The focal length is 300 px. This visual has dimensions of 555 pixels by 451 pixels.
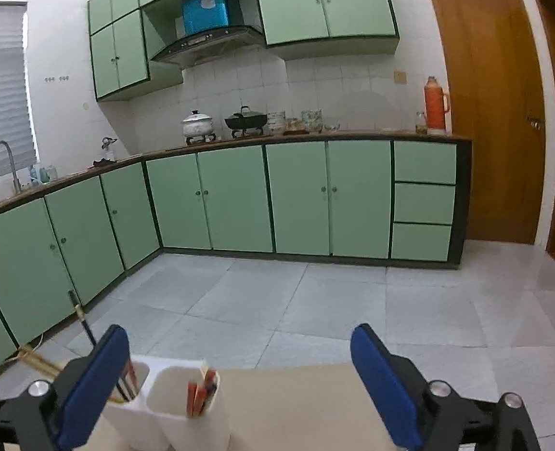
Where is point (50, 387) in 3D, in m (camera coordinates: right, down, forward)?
(-0.065, 0.046, 0.057)

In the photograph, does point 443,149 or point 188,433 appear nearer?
point 188,433

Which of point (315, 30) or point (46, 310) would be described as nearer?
point (46, 310)

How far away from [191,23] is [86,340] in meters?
2.162

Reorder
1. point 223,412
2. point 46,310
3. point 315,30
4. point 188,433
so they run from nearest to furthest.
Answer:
point 188,433 → point 223,412 → point 46,310 → point 315,30

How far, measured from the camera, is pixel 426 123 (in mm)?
1487

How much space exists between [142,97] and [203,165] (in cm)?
124.1

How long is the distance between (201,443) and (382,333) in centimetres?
109.3

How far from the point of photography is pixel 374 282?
1.568m

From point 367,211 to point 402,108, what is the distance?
846mm

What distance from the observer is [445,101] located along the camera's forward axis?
1493 mm

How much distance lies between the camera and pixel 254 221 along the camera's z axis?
6.153 feet

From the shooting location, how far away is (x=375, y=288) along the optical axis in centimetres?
150.4

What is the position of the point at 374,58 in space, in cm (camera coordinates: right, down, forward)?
(70.5, -116.6, 174.9)

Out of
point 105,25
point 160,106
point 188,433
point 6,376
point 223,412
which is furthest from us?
point 160,106

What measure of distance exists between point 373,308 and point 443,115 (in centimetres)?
117.2

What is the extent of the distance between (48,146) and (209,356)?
6.137 ft

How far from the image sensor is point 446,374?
0.887 meters

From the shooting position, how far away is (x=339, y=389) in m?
0.374

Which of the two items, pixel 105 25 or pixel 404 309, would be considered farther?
pixel 105 25

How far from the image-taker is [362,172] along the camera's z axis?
1.560 metres

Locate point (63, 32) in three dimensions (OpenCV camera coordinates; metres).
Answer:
(-1.653, -1.658, 1.542)

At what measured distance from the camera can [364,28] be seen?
1336 mm
